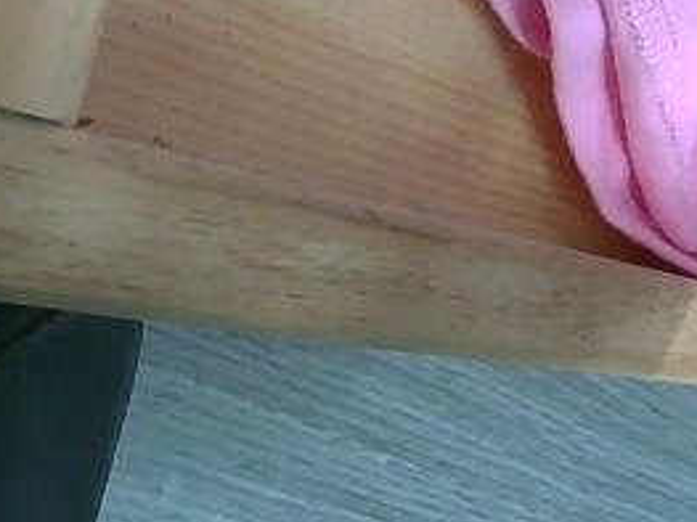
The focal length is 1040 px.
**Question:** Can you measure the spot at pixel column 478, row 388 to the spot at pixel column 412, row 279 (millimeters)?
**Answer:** 93 mm

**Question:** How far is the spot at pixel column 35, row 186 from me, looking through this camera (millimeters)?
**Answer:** 95 mm

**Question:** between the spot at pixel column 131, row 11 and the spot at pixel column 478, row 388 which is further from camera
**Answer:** the spot at pixel column 478, row 388

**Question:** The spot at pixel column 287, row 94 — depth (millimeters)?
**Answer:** 155 mm

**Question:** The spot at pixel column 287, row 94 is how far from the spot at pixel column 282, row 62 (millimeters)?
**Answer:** 5 mm

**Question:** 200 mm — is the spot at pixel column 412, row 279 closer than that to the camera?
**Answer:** yes

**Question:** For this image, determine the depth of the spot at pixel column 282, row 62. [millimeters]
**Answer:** 153 mm

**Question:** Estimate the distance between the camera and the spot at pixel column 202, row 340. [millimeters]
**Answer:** 169 mm

